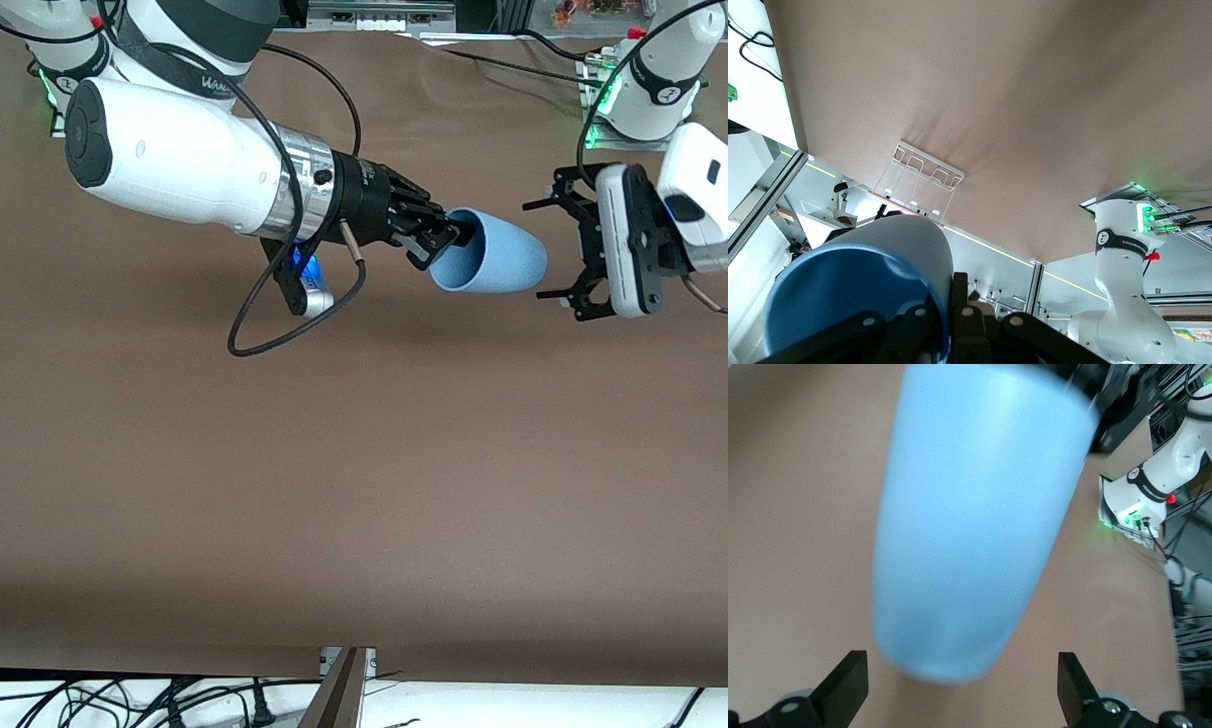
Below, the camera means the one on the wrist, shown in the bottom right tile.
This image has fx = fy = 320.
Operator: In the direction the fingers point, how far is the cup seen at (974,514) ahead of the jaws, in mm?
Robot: 11 mm
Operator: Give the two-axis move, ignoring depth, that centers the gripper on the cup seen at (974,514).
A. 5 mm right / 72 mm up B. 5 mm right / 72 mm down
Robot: A
